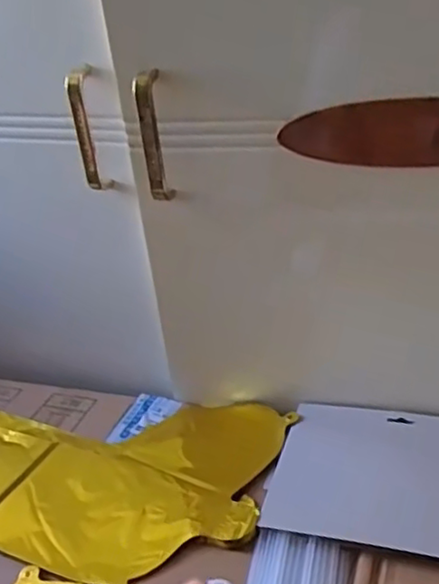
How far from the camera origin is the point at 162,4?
596mm

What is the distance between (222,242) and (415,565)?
1.095ft

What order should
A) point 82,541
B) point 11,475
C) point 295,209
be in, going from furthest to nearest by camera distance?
point 295,209 → point 11,475 → point 82,541

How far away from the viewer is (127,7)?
1.850ft

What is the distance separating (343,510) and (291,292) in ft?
0.795

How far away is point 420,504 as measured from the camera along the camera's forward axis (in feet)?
1.727

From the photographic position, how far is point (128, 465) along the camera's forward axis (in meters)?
0.605

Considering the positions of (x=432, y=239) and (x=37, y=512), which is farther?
(x=432, y=239)

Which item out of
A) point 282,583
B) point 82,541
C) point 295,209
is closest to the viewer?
point 282,583

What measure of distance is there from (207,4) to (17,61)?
2.350 ft

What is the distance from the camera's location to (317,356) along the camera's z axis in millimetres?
681

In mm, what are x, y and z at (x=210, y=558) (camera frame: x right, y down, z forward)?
(-7, 208, 499)

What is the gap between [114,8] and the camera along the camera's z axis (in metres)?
0.551

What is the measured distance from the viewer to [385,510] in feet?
1.724

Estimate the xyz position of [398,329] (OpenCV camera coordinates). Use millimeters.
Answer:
(190, 41, 700)

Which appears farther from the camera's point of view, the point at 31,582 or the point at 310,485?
the point at 310,485

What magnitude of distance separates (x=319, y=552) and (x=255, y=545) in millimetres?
50

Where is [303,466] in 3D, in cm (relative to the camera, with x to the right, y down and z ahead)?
(7.5, 15.5, 57.3)

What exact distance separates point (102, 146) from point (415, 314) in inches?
14.30

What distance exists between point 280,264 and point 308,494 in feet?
0.788

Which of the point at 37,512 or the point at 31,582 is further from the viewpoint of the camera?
the point at 37,512

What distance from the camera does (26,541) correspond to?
21.12 inches

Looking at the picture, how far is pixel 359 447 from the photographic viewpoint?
1.927 ft
